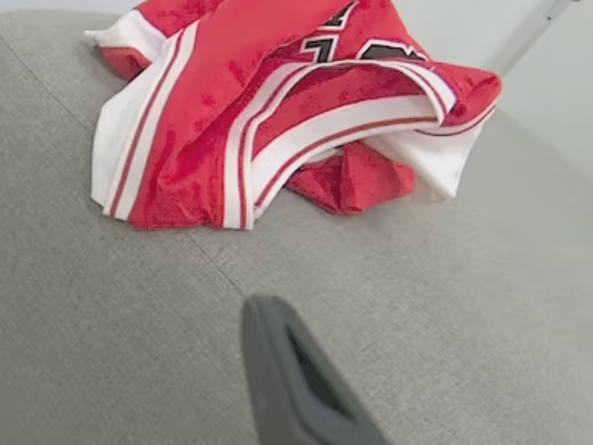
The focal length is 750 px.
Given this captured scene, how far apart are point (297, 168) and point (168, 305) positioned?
0.110m

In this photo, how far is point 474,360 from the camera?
0.475 metres

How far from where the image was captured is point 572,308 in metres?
0.645

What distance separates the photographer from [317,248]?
466mm

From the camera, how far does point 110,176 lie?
43.0cm

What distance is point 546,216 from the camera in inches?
31.36

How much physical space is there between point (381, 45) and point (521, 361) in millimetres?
209

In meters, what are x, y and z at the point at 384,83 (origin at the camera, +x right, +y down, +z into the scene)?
(0.048, -0.081, 0.482)

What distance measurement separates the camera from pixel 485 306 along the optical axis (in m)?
0.534

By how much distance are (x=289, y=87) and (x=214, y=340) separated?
5.94 inches

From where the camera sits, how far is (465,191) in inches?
27.22

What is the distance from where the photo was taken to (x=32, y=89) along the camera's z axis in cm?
46.8

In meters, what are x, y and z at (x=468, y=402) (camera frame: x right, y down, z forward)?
(0.089, 0.097, 0.439)

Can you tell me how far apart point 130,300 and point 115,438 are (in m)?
0.083

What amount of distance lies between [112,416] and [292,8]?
261 mm

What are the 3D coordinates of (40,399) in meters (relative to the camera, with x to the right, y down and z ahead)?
(-0.155, 0.111, 0.446)

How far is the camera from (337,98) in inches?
18.40

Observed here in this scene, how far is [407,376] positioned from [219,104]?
0.587 ft

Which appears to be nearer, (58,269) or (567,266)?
(58,269)
